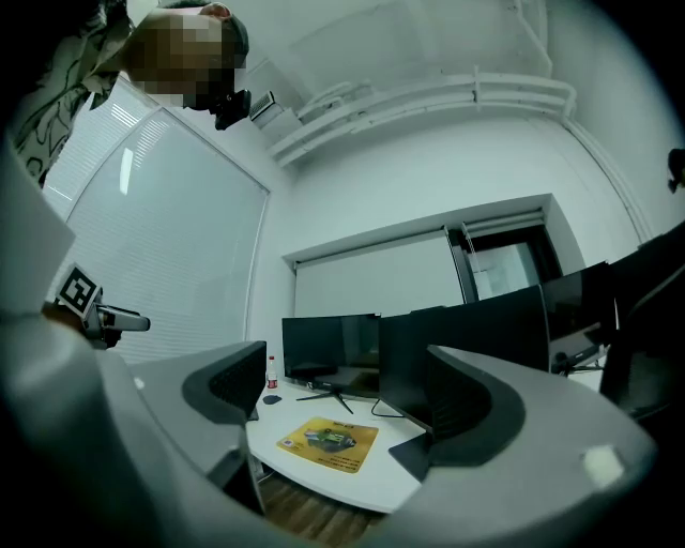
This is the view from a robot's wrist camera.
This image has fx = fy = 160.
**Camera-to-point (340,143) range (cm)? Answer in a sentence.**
The camera is 156.2 centimetres from point (340,143).

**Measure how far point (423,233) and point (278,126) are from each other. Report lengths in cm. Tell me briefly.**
Best guess: 167.1 centimetres.

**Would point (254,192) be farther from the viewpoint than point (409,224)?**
Yep

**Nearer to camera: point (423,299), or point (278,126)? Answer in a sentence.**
The nearer one is point (423,299).

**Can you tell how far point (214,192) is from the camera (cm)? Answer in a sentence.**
Point (214,192) sits about 88.0 centimetres away.

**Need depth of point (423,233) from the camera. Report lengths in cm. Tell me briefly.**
Maybe 102.8 centimetres.

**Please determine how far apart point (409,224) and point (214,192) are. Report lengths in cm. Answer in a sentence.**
My estimate is 132.9 centimetres.

